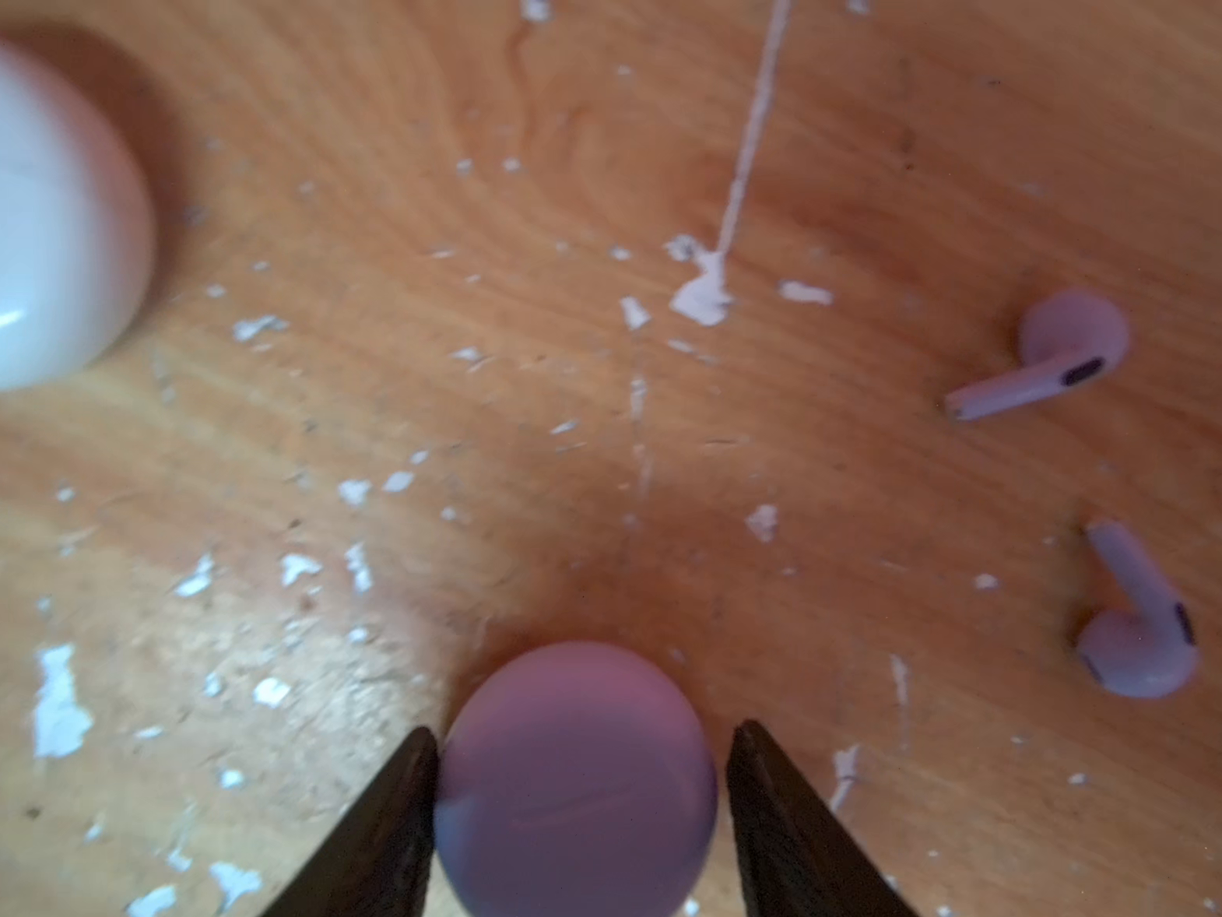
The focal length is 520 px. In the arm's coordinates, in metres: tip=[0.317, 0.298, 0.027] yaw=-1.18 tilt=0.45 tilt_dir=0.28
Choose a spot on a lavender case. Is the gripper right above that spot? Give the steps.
Lavender case: at (580, 792)
Going straight down, the gripper lands at: (581, 750)
Error right in the image ≈ -0.001 m
Error up in the image ≈ -0.001 m
Image right, in the arm's axes = (cos(yaw), sin(yaw)) = (cos(-1.18), sin(-1.18)) = (0.381, -0.925)
Image up, in the arm's axes = (-sin(yaw), cos(yaw)) = (0.925, 0.381)
Move = error right · image right + error up · image up = -0.001 · (0.381, -0.925) + (-0.001) · (0.925, 0.381) = (-0.001, 0.001) m
Goal = tip + move = (0.317, 0.298) + (-0.001, 0.001) = (0.316, 0.299) m
Distance to move = √((-0.001)² + 0.001²) = 0.001 m
Lined up (within 0.02 m)? 0.001 < 0.02, so yes
